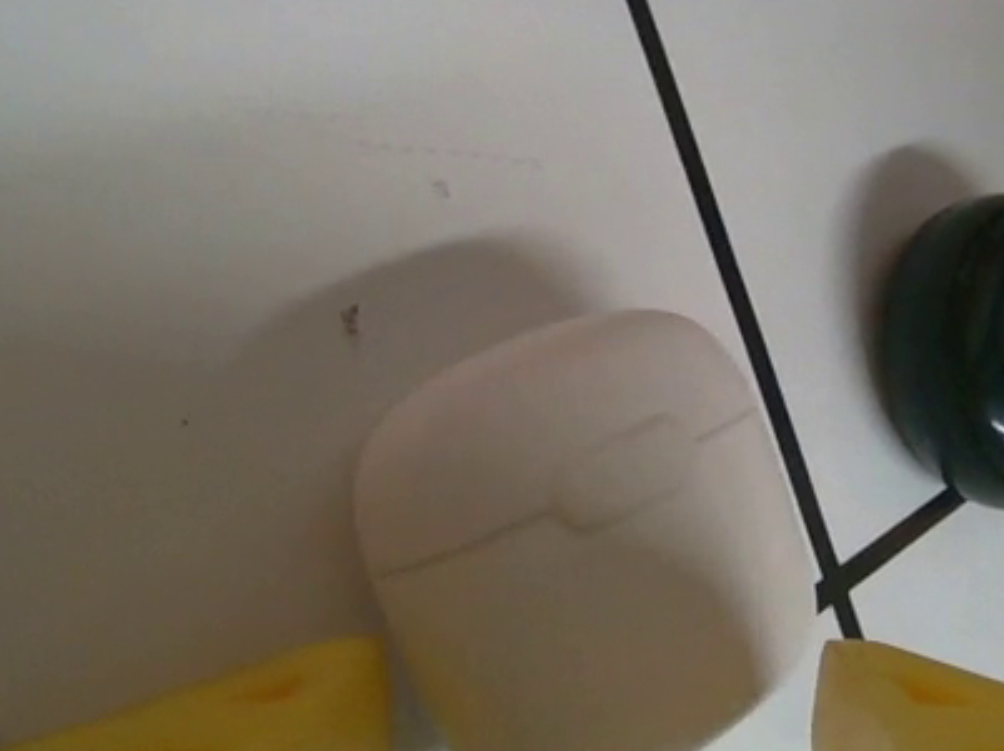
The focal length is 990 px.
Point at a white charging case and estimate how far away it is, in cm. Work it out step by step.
Location: (584, 546)
Edges: (394, 633), (783, 485)
Apparent size = sqrt((783 - 394)^2 + (633 - 485)^2) = 416 px
True size ≈ 4.1 cm
Distance from the camera = focal length * true size / apparent size = 990 * 4.1 / 416 = 9.8 cm
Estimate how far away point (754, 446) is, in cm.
10.1
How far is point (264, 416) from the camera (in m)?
0.098
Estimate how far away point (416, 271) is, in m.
0.110
